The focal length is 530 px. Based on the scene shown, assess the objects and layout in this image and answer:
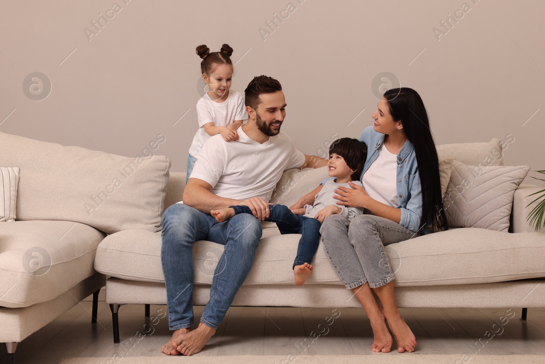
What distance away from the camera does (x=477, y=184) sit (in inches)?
95.4

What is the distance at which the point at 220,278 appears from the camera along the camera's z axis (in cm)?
209

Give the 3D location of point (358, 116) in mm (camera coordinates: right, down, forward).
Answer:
(524, -399, 3185)

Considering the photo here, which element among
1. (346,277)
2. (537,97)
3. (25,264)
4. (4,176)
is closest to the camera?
(25,264)

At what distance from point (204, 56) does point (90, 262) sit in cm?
120

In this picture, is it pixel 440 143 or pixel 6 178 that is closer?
pixel 6 178

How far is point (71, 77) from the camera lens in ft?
10.6

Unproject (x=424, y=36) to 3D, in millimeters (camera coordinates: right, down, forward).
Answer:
(921, -876, 3152)

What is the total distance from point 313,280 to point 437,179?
71 cm

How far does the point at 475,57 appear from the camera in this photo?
314 cm

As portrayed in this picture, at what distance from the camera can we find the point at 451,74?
316 centimetres

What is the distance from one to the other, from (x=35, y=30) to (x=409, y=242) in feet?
8.29

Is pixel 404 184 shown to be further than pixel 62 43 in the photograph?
No

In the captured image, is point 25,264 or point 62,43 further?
point 62,43

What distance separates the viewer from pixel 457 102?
10.4 feet

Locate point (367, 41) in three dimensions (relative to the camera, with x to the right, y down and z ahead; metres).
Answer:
(0.58, -0.85, 3.17)

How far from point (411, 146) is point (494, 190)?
0.44 metres

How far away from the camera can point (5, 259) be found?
69.1 inches

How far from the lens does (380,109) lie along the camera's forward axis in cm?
232

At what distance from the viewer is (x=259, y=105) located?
238 cm

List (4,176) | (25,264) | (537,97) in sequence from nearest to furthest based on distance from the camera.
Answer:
(25,264) < (4,176) < (537,97)

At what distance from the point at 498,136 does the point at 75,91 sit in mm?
2571

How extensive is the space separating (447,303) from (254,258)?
2.63ft
